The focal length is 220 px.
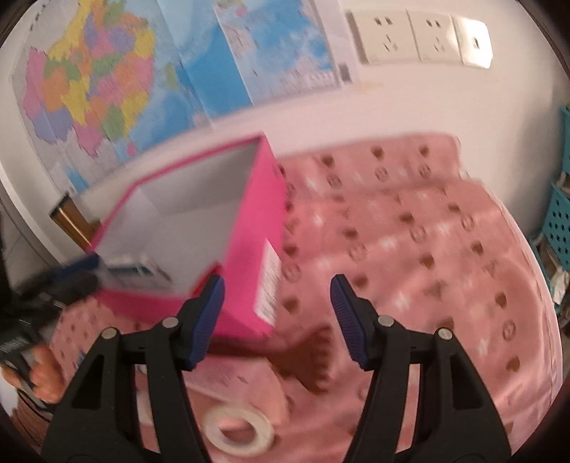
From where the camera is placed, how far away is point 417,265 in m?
0.196

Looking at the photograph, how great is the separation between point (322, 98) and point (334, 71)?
1.80 inches

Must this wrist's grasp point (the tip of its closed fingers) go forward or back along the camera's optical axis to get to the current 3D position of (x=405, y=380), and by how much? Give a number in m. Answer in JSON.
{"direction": "back", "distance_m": 0.084}

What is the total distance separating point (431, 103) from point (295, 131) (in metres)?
0.228

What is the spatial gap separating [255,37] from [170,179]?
0.912 feet

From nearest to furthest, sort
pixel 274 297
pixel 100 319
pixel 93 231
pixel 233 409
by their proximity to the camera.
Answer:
1. pixel 233 409
2. pixel 274 297
3. pixel 100 319
4. pixel 93 231

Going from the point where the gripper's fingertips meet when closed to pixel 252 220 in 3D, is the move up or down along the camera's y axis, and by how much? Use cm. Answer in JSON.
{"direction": "up", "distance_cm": 4.0}

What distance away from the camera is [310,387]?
0.498ft

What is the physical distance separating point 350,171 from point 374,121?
9.0 centimetres

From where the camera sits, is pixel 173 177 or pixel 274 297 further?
pixel 173 177

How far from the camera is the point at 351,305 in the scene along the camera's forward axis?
91 millimetres

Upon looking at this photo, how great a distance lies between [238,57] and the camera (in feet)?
0.791

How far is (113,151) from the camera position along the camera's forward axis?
36.7 cm

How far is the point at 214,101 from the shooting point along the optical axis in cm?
29.2

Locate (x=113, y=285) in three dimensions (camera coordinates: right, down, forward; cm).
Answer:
(-27.8, 10.6, 28.8)

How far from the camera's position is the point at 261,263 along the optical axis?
0.668ft

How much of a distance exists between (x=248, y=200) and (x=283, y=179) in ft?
0.518

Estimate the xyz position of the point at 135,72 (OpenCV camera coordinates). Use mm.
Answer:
(-241, -259, 250)

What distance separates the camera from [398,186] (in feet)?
1.011

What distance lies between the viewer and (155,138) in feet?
1.131

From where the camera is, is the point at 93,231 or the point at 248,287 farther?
the point at 93,231

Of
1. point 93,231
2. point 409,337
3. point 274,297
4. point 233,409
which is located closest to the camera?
point 409,337

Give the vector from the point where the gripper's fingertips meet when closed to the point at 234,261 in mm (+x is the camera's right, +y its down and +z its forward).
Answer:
(-32, -9, 29)

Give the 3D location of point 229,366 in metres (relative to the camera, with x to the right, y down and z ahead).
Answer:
(-0.041, 0.126, 0.161)

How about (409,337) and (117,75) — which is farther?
(117,75)

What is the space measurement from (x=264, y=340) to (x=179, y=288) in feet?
0.510

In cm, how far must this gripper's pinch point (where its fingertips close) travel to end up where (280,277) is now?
12.4
